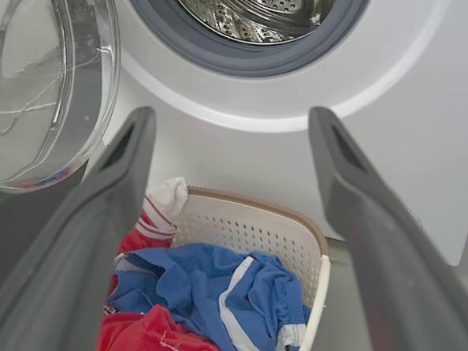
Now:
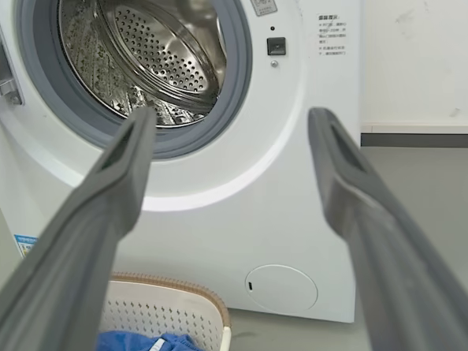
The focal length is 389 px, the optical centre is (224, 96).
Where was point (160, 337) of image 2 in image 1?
[248, 255]
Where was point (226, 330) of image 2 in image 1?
[325, 258]
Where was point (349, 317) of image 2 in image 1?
[455, 260]
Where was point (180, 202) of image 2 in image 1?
[276, 124]
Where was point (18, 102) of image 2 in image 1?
[110, 11]
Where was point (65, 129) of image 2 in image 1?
[157, 41]
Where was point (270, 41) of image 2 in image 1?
out of view
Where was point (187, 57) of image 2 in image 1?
out of view
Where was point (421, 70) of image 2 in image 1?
out of view
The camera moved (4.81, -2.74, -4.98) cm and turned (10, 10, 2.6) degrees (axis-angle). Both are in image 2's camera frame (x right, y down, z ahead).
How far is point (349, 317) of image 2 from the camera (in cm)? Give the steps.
Same point in image 1: (455, 260)
Lens distortion: too large to triangulate
Depth ~ 60.3 cm
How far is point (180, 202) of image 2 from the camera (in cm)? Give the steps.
Same point in image 1: (276, 124)
Lens distortion: small
Without the rotation = (276, 124) rotated by (-10, -10, -2.6) degrees = (211, 193)
Disparity in x = 211 - 180 = 31 px
Pixels from centre = 211 - 224 = -13 px
Depth = (focal length * move right - pixels from centre * move ahead) / disparity = (389 * 4.81 - (-13) * (-4.98)) / 31 = (1871.09 - 64.74) / 31 = 1806.35 / 31 = 58.3 cm
